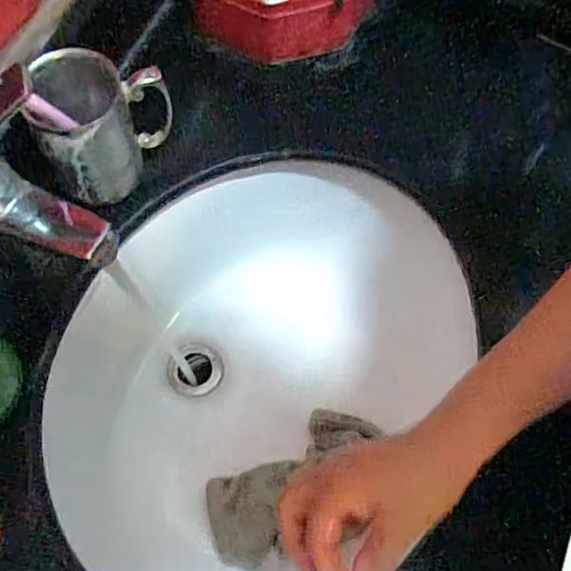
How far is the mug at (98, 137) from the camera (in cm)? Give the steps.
Endpoints: (92, 49), (92, 206)
Actual size ≈ 12.8 cm
Apparent size = 206 - 49 = 157 px
Focal length ≈ 570 px
Depth = focal length * actual size / apparent size = 570 * 12.8 / 157 = 46.5 cm
